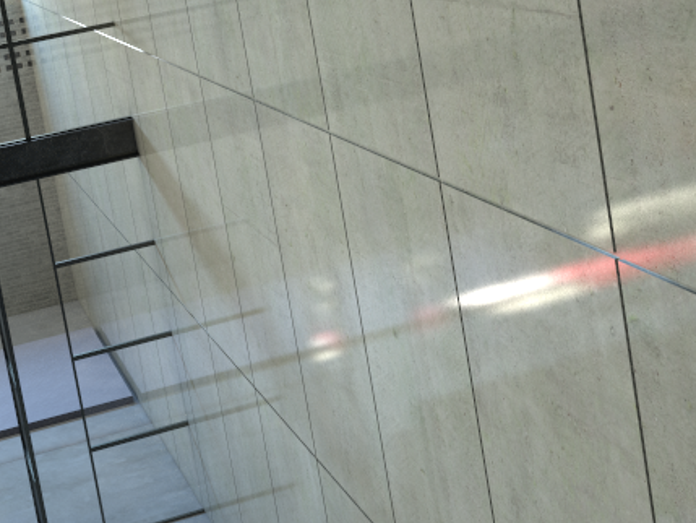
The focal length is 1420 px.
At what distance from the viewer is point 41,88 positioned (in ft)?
41.2

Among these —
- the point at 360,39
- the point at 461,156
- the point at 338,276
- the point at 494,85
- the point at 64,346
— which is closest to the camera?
the point at 494,85

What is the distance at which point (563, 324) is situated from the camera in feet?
16.8

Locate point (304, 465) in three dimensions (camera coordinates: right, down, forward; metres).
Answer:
(-0.29, 1.29, 9.50)

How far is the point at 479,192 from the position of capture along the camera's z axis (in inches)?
218

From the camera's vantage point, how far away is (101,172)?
42.4 feet

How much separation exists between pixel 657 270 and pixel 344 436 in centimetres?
418

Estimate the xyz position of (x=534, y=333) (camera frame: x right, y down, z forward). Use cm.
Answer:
(68, 25, 540)

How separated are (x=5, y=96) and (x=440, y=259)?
7.34 metres

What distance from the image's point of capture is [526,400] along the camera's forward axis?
564 centimetres

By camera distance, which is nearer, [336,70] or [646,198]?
[646,198]

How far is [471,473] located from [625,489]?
1493mm

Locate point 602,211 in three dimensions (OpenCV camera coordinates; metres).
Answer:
(0.81, -0.16, 4.63)

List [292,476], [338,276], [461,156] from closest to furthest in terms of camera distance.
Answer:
[461,156] < [338,276] < [292,476]

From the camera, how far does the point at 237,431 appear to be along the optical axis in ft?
37.5

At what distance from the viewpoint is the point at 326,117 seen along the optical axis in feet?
23.6

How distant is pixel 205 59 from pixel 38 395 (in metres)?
8.88

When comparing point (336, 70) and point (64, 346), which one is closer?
point (336, 70)

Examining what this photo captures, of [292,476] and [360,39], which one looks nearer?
[360,39]

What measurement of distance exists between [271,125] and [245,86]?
19.1 inches

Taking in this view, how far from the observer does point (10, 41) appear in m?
12.4

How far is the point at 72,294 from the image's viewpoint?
13.1m

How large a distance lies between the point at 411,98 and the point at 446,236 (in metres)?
0.59
